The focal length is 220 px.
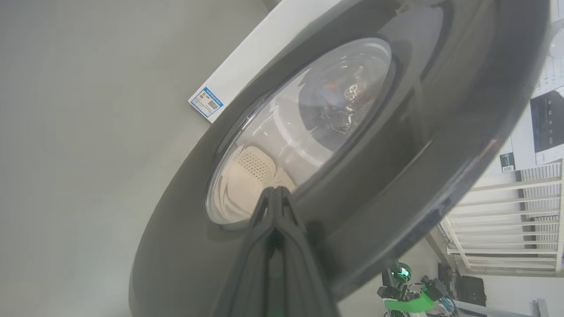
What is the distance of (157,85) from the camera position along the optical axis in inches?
26.02

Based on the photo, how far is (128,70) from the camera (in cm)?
60.9

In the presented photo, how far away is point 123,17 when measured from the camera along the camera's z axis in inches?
24.67

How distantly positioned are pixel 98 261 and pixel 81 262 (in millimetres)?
31

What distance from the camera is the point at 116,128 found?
558mm

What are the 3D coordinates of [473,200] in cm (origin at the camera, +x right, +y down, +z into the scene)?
(142.3, 23.6, 154.8)

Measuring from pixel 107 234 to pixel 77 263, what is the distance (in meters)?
0.078

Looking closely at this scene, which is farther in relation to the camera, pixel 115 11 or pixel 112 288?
pixel 115 11

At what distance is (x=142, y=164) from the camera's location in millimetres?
586

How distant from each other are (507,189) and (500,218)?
1.024ft

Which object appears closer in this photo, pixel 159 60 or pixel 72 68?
pixel 72 68

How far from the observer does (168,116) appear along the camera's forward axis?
66.8 cm

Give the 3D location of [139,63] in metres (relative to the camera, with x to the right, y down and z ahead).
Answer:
(-0.437, -0.325, 0.636)

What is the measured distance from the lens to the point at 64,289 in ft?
1.366

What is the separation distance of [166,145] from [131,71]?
0.240 meters

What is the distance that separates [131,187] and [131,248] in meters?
0.153

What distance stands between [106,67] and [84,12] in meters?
0.169

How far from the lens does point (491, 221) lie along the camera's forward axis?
5.233ft

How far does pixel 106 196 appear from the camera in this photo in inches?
20.11

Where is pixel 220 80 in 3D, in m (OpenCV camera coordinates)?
(-0.171, -0.244, 0.585)

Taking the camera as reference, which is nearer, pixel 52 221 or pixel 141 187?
pixel 52 221
